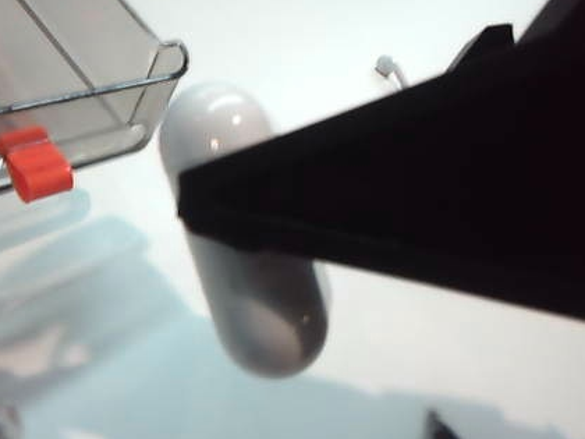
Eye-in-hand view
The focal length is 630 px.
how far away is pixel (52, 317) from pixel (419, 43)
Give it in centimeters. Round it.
~43 centimeters
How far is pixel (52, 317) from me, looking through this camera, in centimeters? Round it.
~24 centimeters
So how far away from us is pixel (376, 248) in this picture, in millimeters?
~95 millimeters
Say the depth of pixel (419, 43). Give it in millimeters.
~562 millimeters
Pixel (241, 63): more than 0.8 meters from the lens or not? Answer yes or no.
No
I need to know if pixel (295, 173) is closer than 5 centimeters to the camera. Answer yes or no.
No
